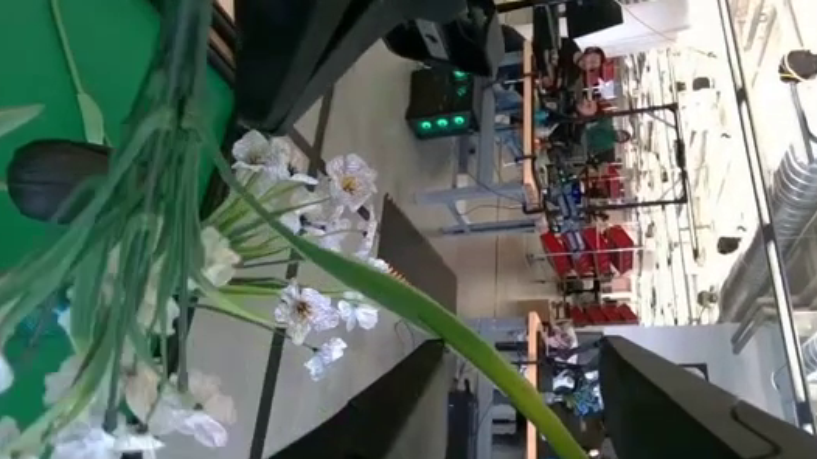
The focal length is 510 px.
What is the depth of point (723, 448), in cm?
6.1
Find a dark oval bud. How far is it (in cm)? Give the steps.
Position in the image: (55, 163)
Edges: (49, 220), (62, 140)
Size in pixels = sqrt((62 - 49)^2 + (220 - 140)^2) = 81 px
Real size: about 3.0 cm
Distance from the camera = focal length * real size / size in pixels = 510 * 3.0 / 81 = 18.9 cm
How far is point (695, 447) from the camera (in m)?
0.068
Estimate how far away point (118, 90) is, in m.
0.522
